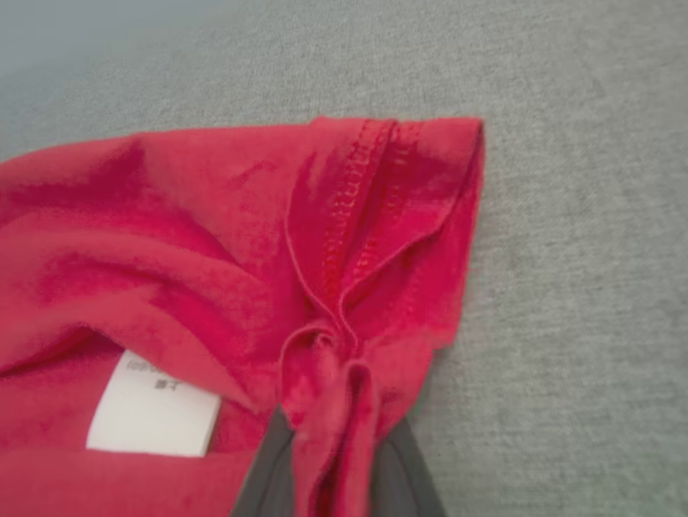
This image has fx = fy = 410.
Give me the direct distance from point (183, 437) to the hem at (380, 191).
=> 0.070 meters
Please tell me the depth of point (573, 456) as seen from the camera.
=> 0.071 meters
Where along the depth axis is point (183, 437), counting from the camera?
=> 0.082 meters
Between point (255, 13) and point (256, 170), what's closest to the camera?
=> point (256, 170)
